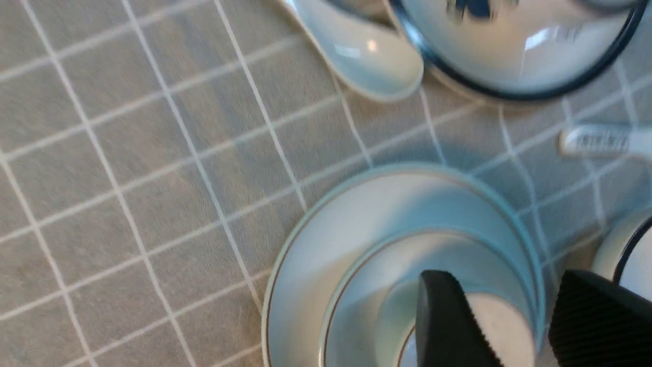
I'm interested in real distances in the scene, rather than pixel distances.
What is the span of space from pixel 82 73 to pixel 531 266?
294 millimetres

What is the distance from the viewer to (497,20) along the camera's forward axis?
293mm

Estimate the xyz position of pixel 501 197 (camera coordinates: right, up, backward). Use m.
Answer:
(0.116, -0.005, -0.308)

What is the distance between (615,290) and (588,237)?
0.246 m

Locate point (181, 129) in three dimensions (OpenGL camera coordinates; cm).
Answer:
(-8.4, 3.4, -26.6)

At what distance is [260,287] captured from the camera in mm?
279

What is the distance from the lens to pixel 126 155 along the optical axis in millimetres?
261

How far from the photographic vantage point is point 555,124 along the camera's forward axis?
12.29 inches

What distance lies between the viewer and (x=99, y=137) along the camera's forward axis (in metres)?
0.258

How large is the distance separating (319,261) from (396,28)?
0.148 metres

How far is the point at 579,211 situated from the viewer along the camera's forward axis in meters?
0.320

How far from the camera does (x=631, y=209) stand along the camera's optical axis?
0.328 meters

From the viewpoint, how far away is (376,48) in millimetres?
271

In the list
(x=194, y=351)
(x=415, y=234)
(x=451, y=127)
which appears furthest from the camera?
(x=451, y=127)

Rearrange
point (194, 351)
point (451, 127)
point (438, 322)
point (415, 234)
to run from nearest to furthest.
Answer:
point (438, 322) < point (415, 234) < point (194, 351) < point (451, 127)

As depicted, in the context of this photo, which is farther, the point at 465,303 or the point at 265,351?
the point at 265,351

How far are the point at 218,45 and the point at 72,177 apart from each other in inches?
4.34

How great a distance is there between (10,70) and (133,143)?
0.072 m

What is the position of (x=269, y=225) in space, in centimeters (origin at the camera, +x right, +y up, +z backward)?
(-3.5, -2.2, -27.7)

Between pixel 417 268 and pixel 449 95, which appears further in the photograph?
pixel 449 95

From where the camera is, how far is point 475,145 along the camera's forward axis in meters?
0.301

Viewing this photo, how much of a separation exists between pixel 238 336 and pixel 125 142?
0.428ft

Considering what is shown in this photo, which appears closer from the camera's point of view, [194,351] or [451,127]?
[194,351]
